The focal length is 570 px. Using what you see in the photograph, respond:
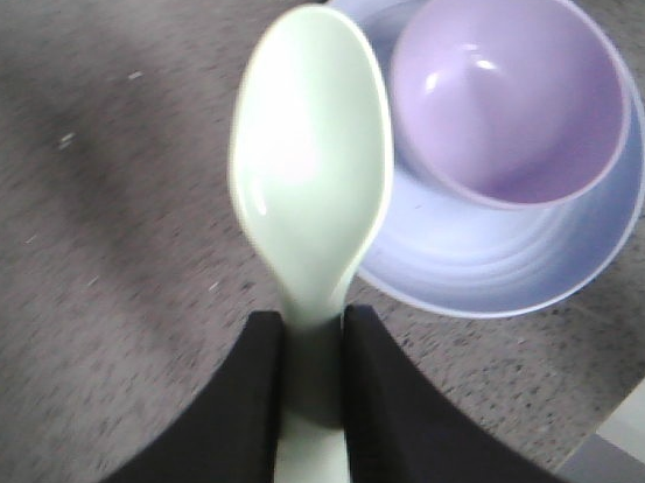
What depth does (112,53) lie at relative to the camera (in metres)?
0.34

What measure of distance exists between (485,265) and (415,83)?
11.5 cm

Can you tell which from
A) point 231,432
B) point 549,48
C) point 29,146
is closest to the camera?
point 231,432

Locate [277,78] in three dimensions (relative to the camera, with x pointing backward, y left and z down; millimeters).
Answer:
(-131, 10, -38)

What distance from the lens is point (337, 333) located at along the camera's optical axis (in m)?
0.11

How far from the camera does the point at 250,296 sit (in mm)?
324

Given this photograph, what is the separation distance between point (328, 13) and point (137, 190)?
0.738 feet

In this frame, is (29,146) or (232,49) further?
(232,49)

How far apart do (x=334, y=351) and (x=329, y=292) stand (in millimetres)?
11

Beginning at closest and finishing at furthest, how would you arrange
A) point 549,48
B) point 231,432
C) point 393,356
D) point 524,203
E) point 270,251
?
1. point 231,432
2. point 393,356
3. point 270,251
4. point 524,203
5. point 549,48

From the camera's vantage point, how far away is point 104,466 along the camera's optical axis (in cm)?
29.8

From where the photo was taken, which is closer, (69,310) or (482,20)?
(69,310)

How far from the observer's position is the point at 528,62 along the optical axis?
35.7 cm

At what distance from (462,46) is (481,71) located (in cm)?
2.0

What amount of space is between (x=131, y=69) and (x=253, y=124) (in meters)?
0.24

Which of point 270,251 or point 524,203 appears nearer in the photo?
point 270,251

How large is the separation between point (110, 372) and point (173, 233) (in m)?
0.08

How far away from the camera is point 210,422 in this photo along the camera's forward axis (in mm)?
78

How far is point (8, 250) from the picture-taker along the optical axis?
0.31 m

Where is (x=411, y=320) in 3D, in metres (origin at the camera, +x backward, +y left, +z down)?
(-0.334, -0.050, 0.045)

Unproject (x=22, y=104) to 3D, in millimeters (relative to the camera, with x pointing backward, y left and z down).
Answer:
(-327, 173, -79)

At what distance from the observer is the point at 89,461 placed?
0.976 feet

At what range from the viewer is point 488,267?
32.9 cm
